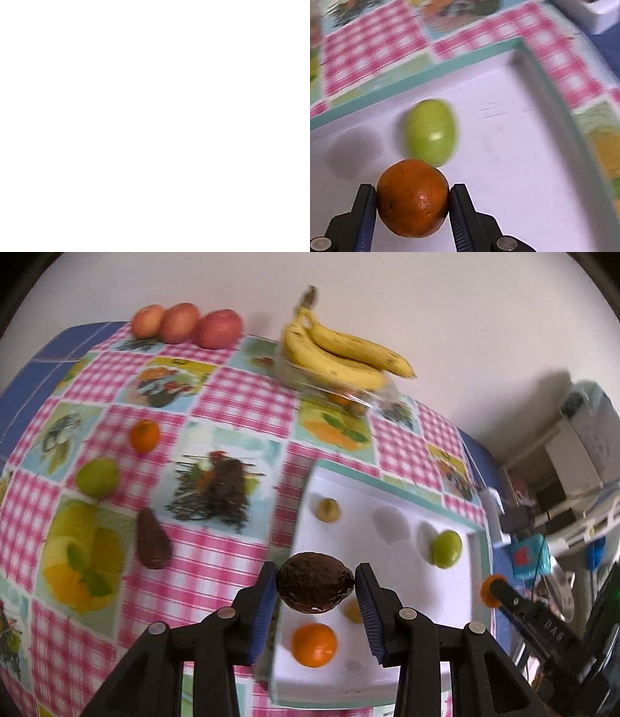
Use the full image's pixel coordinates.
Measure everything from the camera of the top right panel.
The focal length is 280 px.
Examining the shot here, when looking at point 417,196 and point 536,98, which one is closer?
point 417,196

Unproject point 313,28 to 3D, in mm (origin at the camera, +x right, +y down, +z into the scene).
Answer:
(-189, -127, 301)

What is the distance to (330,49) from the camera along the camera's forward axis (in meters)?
0.307

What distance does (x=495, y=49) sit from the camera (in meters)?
0.228

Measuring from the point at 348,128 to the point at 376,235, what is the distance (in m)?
0.105

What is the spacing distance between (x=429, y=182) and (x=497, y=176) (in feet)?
0.328

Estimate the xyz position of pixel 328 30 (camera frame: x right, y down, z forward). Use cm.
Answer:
(-18.4, -13.4, 33.4)

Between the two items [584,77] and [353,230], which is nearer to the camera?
[353,230]

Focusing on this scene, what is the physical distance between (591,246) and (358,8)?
38.5cm

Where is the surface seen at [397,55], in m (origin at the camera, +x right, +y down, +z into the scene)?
(-0.067, -0.072, 0.269)

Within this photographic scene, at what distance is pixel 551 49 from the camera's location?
244 millimetres

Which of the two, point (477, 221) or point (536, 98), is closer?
point (477, 221)

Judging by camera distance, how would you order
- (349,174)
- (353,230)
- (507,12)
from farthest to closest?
(507,12), (349,174), (353,230)

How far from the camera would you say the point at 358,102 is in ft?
0.749

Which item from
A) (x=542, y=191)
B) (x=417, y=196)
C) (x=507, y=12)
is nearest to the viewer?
(x=417, y=196)

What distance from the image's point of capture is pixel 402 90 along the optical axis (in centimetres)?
23.3

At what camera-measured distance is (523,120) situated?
219 millimetres

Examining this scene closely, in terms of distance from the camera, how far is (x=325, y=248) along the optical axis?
0.068 meters

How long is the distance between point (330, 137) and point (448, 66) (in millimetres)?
131

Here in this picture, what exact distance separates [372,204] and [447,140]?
0.305ft

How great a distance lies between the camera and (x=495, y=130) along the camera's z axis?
0.719 feet

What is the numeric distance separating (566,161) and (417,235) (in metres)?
0.130

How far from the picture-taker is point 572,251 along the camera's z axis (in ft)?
0.556
